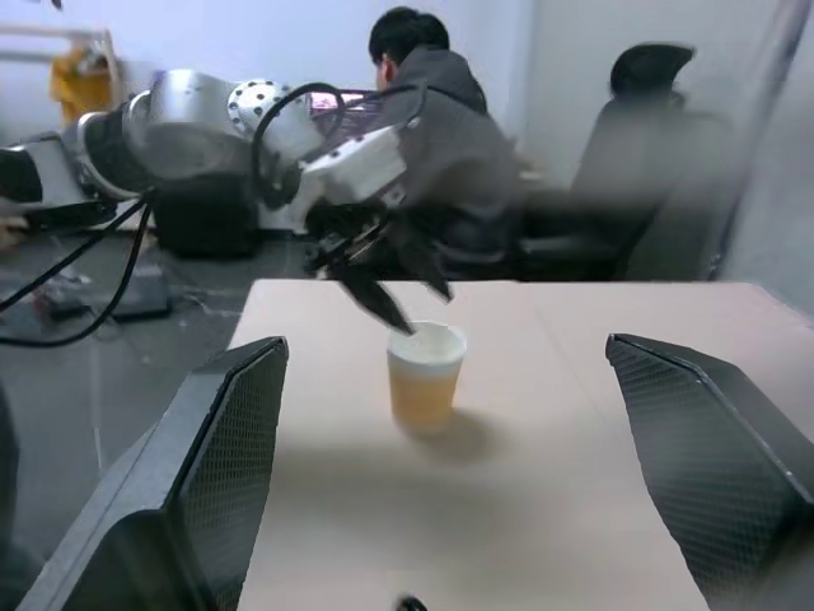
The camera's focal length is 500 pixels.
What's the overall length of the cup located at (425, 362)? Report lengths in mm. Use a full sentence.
A ruler laid along the cup located at (425, 362) would read about 102 mm.
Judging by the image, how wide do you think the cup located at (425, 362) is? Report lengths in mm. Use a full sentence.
The breadth of the cup located at (425, 362) is about 59 mm.
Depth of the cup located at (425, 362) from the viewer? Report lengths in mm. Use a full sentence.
The camera depth at the cup located at (425, 362) is 423 mm.
